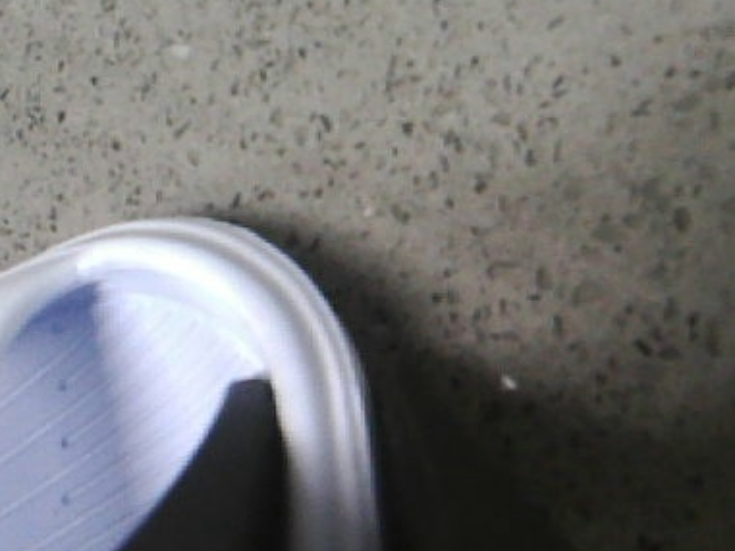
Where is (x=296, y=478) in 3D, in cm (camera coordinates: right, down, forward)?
(-0.8, 2.1, 10.1)

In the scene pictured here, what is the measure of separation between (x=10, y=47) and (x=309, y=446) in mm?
140

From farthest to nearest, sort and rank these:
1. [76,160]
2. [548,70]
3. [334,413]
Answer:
[76,160] → [548,70] → [334,413]

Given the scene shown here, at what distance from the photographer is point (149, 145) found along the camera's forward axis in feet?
0.562

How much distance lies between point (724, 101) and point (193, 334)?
0.251 ft

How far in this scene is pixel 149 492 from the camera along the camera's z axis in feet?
0.454

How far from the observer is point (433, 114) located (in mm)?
139

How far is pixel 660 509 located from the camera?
0.112 meters

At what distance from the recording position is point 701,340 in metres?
0.113

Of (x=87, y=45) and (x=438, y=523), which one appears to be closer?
(x=438, y=523)

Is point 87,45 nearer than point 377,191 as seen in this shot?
No

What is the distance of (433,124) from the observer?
13.9 cm

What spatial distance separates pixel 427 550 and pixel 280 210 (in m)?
0.081

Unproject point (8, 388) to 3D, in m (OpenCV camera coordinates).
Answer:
(-0.055, 0.017, 0.147)

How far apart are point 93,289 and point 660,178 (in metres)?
0.082

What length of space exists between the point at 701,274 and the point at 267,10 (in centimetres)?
8.7

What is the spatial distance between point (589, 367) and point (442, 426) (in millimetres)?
28

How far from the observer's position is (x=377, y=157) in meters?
0.143

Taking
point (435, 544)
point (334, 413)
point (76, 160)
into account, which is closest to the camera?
point (435, 544)

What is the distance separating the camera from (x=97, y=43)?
0.185 m

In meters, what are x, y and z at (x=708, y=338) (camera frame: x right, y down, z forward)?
(0.039, 0.007, 0.113)

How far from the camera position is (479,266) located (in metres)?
0.130

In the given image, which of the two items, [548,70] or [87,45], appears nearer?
[548,70]
